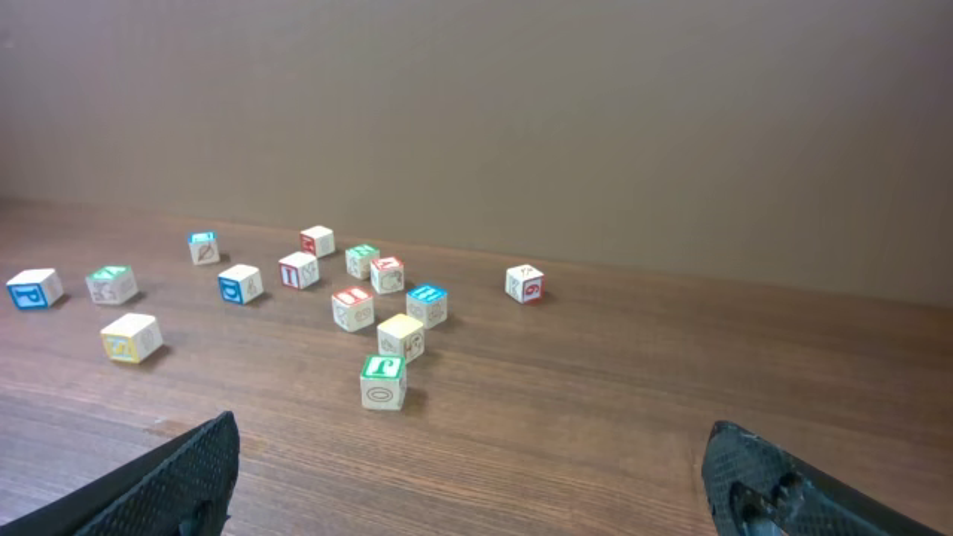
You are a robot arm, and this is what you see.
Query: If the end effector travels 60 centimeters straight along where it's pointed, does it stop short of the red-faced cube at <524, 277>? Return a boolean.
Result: False
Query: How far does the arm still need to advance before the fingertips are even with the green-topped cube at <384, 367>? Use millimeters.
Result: 229
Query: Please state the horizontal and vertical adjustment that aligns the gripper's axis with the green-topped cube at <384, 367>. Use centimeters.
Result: left 7 and down 15
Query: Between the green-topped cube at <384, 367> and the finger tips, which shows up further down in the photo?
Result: The finger tips
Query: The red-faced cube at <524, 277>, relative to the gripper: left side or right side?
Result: right
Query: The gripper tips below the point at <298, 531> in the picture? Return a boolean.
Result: False
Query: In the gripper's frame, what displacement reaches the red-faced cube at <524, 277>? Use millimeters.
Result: right 54, down 154 and forward 394
